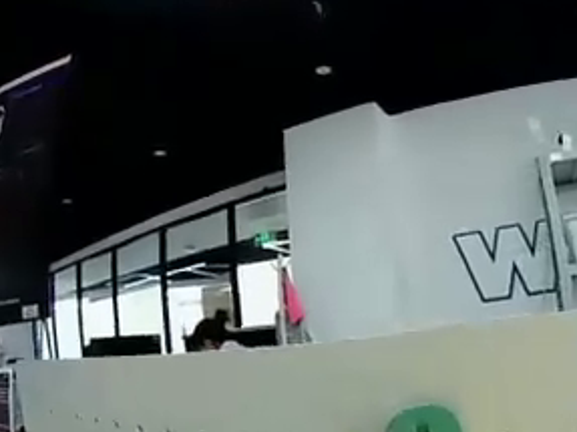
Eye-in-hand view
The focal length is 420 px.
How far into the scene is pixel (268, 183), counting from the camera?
3.894 m.

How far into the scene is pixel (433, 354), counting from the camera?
0.121 m.

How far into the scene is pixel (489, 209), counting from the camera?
2.390 m.

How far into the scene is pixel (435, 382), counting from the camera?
0.119 m.

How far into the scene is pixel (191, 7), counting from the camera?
2.167 m.

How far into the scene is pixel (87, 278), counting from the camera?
5.276 m.

